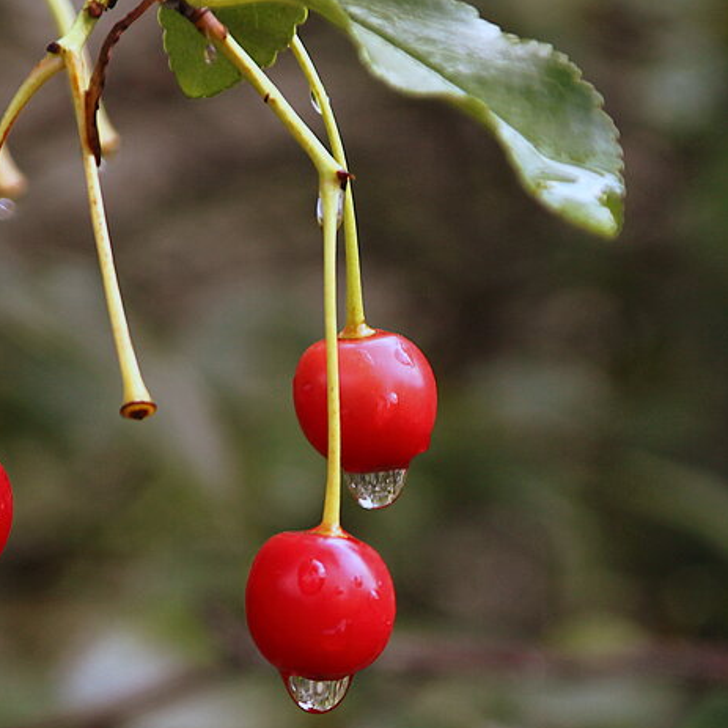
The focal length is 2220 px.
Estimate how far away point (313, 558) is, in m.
0.233
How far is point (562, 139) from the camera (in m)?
0.219
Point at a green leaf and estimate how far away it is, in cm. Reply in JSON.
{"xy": [489, 88], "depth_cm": 22.1}
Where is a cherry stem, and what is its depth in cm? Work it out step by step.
Pixel: (101, 224)
Edges: (76, 19), (136, 419)
Size in pixels = √((136 - 76)² + (419 - 19)²) = 404 px
True size ≈ 4.0 cm
Distance = focal length × true size / size in pixels = 2220 × 4.0 / 404 = 22.0 cm
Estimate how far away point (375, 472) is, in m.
0.244
